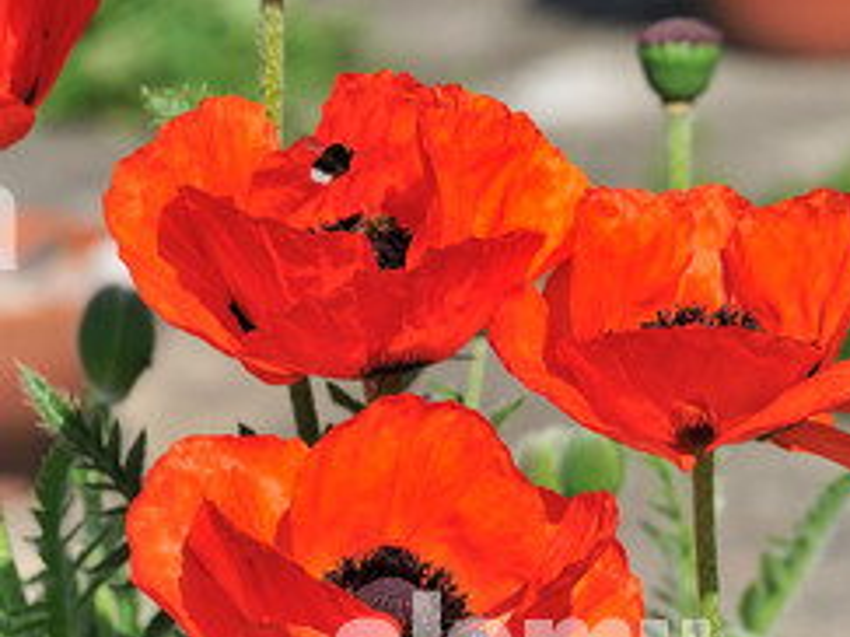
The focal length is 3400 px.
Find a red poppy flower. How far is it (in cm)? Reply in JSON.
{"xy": [386, 568], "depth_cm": 77.6}
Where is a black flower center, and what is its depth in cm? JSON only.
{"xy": [414, 600], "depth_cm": 76.1}
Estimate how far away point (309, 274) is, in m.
0.738
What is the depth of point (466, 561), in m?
0.777
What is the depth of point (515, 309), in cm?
76.8
